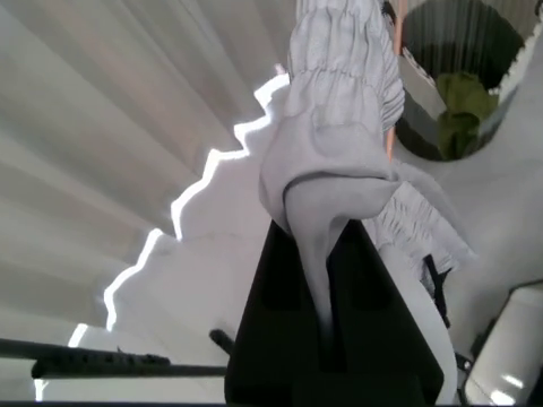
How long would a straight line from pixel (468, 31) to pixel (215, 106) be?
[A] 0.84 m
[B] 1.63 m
A
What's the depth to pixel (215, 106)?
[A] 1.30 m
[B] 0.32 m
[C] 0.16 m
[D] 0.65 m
A
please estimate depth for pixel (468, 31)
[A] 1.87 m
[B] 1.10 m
B
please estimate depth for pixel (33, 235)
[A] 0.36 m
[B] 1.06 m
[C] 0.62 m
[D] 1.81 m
B
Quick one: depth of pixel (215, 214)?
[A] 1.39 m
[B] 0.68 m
A
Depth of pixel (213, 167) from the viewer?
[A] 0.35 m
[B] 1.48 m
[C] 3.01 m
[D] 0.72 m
B
